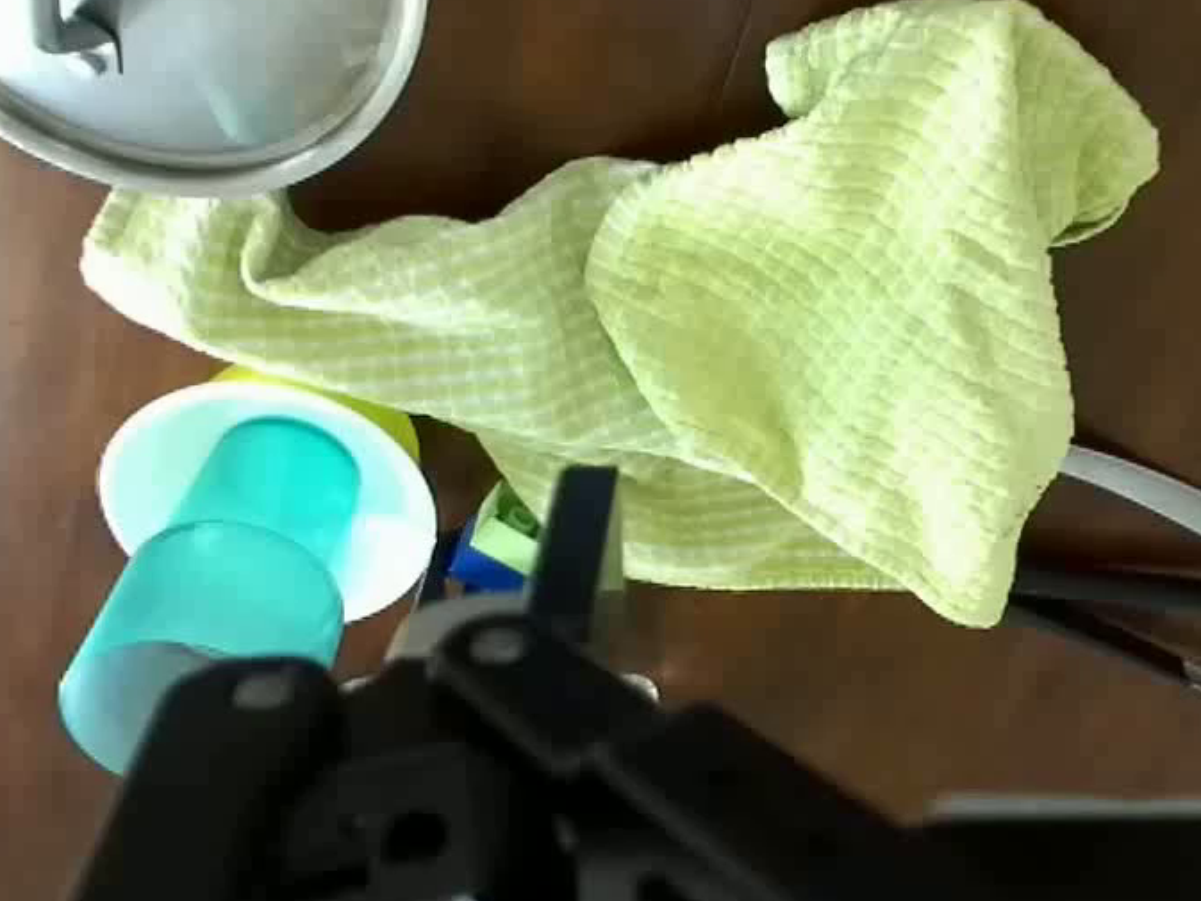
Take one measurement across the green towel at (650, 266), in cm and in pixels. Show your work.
Actual span ≈ 36.5 cm
Edge pixels: (113, 195), (1057, 321)
Span in the image = √((1057 − 113)² + (321 − 195)²) = 952 px
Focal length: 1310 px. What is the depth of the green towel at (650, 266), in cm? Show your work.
Distance = focal length × actual span ÷ span in the image = 1310 × 36.5 ÷ 952 = 50.2 cm
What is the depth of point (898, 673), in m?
0.696
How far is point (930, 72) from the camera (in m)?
0.443
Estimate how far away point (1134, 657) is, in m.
0.656
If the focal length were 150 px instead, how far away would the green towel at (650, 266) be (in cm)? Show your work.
Distance = focal length × actual span ÷ span in the image = 150 × 36.5 ÷ 952 = 5.8 cm
